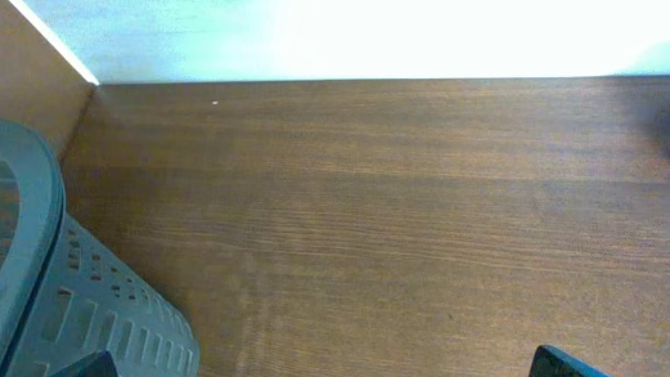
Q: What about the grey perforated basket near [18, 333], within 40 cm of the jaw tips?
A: yes
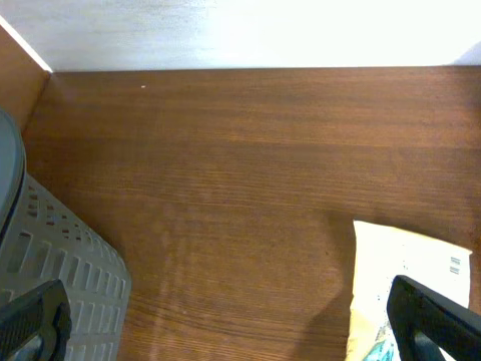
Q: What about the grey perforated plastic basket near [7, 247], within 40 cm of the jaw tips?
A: yes
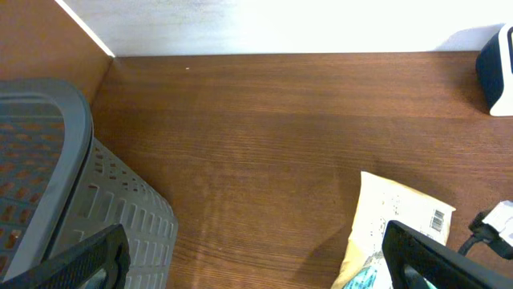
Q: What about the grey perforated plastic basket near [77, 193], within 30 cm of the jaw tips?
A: yes
